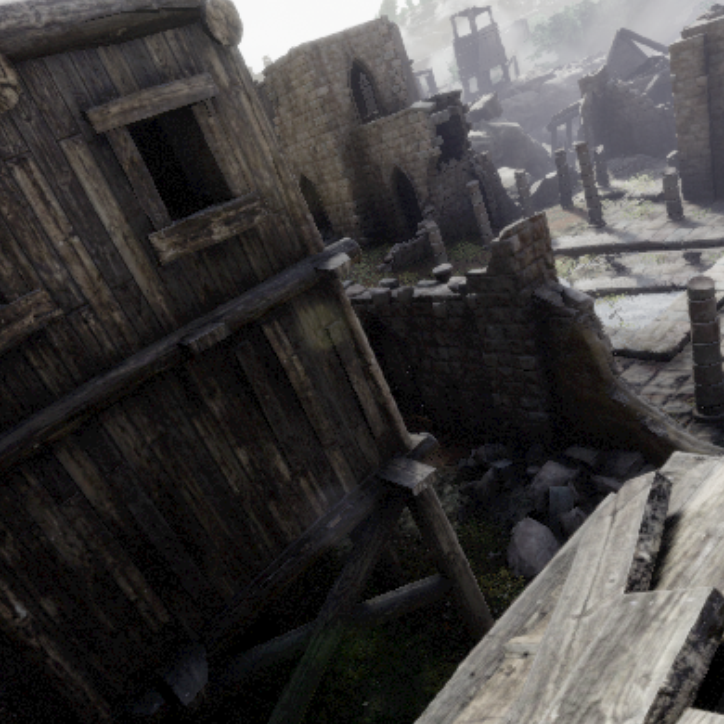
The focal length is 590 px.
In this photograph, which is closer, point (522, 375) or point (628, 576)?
point (628, 576)

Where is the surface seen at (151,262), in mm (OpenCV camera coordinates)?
(-2003, -922, 5595)

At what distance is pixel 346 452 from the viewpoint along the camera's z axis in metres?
7.25

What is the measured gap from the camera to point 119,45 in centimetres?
539

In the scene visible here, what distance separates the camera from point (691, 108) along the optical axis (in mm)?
26721

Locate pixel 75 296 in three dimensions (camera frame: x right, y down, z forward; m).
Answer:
(-2.54, -0.57, 5.16)

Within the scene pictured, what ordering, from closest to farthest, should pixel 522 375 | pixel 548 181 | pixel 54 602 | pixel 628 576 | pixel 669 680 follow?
pixel 669 680, pixel 628 576, pixel 54 602, pixel 522 375, pixel 548 181

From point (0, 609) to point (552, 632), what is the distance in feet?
14.6

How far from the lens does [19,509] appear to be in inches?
191

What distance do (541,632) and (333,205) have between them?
3387 cm

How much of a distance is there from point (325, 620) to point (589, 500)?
6.90m

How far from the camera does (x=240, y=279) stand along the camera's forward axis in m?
6.25

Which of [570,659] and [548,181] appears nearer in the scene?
[570,659]

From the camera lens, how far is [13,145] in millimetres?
4831

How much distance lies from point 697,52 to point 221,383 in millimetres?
27440

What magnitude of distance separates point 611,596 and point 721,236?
23805 millimetres

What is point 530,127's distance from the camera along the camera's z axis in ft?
199

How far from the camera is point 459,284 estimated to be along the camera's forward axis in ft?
44.3

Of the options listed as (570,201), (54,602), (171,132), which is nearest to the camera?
(54,602)

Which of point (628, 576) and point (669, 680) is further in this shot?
point (628, 576)

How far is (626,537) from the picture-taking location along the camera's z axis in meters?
3.24

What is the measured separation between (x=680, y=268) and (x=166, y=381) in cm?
2225

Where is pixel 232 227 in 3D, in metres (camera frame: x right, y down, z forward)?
(-1.32, -1.34, 6.05)
